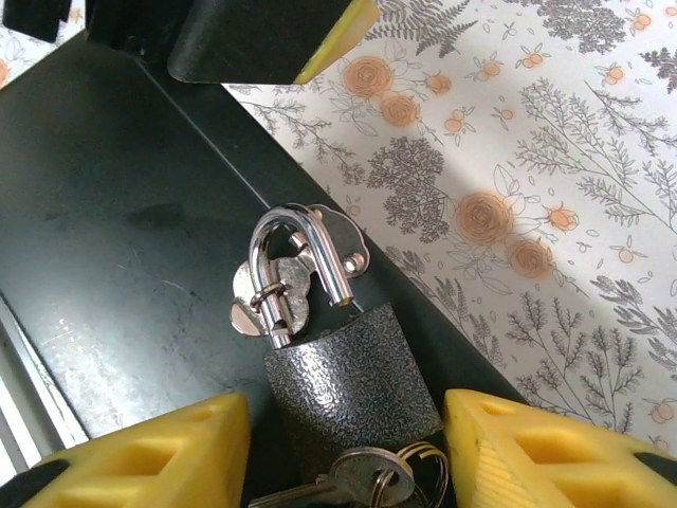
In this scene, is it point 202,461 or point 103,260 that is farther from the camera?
point 103,260

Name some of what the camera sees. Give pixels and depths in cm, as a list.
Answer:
- small silver key (365, 481): 8.2 cm
- grey textured padlock (349, 381): 8.5 cm
- black box (116, 265): 11.7 cm

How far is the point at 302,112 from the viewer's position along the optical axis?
1.073 ft

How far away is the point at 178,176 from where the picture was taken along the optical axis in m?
0.123

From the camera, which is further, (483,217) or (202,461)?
(483,217)

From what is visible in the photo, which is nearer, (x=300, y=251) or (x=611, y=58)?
(x=300, y=251)

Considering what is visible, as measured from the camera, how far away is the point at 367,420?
0.273 ft

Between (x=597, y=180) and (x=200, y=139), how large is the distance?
286 millimetres

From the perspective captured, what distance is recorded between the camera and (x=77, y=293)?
0.115 metres

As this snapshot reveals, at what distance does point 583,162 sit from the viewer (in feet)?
0.988

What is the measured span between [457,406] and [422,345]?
19 mm

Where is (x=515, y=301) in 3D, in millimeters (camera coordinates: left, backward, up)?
(-116, -275, -32)

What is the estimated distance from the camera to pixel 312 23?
0.370 feet

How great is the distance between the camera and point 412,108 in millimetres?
322

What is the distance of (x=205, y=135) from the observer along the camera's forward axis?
12.5 centimetres

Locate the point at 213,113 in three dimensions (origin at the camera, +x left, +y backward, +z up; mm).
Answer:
(40, -128, 43)

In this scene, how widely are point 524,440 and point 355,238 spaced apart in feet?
0.190

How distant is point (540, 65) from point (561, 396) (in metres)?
0.251
